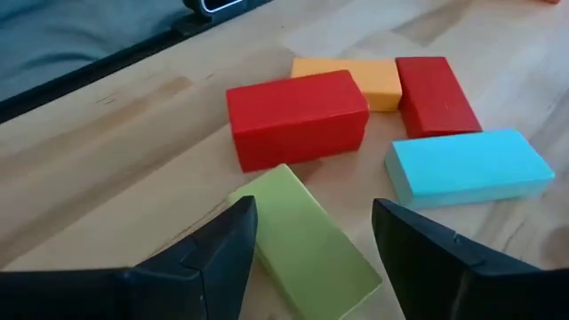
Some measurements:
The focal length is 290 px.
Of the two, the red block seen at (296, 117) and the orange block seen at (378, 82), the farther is the orange block.
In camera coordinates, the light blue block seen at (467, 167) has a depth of 0.113 m.
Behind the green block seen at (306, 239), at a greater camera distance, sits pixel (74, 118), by 0.057 m.
